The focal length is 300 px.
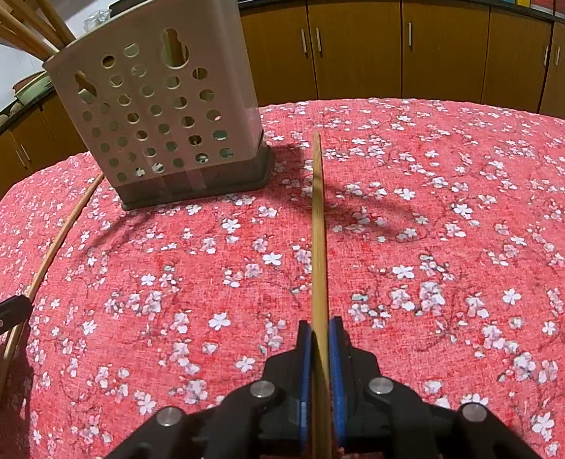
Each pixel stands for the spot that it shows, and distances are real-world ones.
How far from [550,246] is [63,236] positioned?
38.1 cm

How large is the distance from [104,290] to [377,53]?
4.249 feet

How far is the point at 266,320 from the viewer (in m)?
0.14

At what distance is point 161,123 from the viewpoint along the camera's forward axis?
17.6 centimetres

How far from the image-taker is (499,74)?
1.01 meters

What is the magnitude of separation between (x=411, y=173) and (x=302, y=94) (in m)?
1.19

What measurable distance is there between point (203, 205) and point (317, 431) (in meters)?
0.16

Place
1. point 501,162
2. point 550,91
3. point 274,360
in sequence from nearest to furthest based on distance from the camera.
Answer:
point 274,360 < point 501,162 < point 550,91

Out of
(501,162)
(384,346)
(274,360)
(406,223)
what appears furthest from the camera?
(501,162)

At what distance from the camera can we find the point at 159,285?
0.16 meters

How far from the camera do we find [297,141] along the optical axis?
249 millimetres

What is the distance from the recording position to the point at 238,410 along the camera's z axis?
0.07 m

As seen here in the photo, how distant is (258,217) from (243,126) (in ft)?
0.19

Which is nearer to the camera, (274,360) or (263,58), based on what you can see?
(274,360)

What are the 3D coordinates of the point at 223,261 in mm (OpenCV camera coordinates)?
(-33, 17, 168)

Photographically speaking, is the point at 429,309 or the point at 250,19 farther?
the point at 250,19

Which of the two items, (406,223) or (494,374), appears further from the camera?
(406,223)

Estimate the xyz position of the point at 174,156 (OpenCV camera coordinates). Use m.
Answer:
(-0.075, -0.050, 0.196)

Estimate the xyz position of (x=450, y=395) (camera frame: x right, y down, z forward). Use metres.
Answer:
(0.065, 0.065, 0.093)

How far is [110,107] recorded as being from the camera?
16.4cm

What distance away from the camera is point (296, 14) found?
988 mm

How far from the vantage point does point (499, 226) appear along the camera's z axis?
0.15 meters

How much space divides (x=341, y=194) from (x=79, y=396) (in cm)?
20.1
